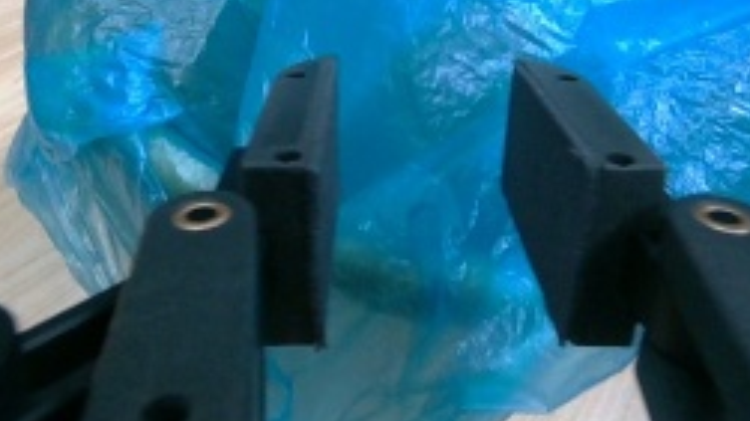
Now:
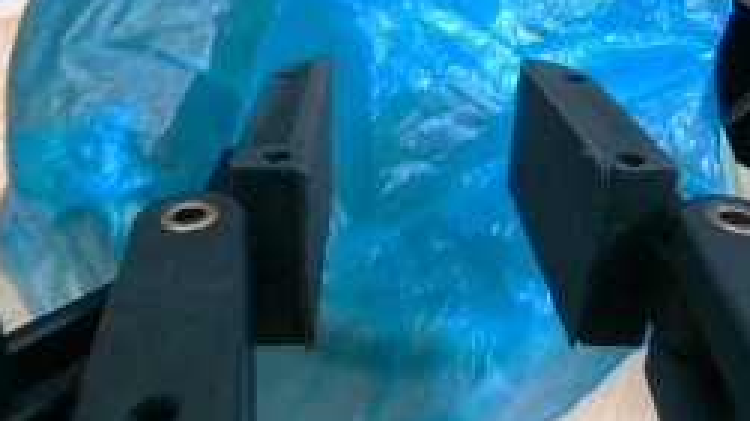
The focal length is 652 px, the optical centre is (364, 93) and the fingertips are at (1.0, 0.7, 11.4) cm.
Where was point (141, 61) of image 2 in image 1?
out of view
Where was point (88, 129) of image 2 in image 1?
[112, 56]
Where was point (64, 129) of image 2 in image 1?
[87, 55]
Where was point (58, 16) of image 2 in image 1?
out of view
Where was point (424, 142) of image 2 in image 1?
[480, 85]
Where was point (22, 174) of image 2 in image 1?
[43, 102]
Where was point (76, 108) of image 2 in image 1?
[99, 33]
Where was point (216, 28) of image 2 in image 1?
out of view
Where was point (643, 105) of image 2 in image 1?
[719, 40]
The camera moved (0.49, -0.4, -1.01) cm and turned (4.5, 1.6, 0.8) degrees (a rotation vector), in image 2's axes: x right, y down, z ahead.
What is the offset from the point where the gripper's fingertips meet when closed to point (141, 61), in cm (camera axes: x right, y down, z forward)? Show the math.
Match in image 1: out of view, so can't triangulate
Estimated depth ≈ 14.7 cm
Right of the camera = (x - centre x) * depth / focal length = (141 - 364) * 14.7 / 652 = -5.0 cm
Down from the camera = (y - centre y) * depth / focal length = (61 - 93) * 14.7 / 652 = -0.7 cm
Offset = (right, down, depth) - fingertips = (-5.0, -0.7, 14.7) - (1.0, 0.7, 11.4) = (-6.0, -1.4, 3.3) cm
Between the fingers? no
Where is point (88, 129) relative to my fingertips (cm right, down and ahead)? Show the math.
Match in image 1: (112, 56)
Lens distortion: small
With the camera's turn undone = (112, 56) rotated by (-4.5, -1.6, -0.8) degrees = (91, 111)
Shift in y = 111 - 129 = -18 px
Pixels from centre = 111 - 93 = 18 px
Depth = (focal length * move down - pixels from centre * move ahead) / shift = (652 * (-0.4) - 18 * (-1.01)) / (-18) = (-260.8 - (-18.18)) / (-18) = -242.62 / (-18) = 13.5 cm
Right of the camera = (x - centre x) * depth / focal length = (88 - 364) * 13.5 / 652 = -5.7 cm
Down from the camera = (y - centre y) * depth / focal length = (129 - 93) * 13.5 / 652 = 0.7 cm
Offset = (right, down, depth) - fingertips = (-5.7, 0.7, 13.5) - (1.0, 0.7, 11.4) = (-6.7, 0.0, 2.1) cm
Between the fingers? no
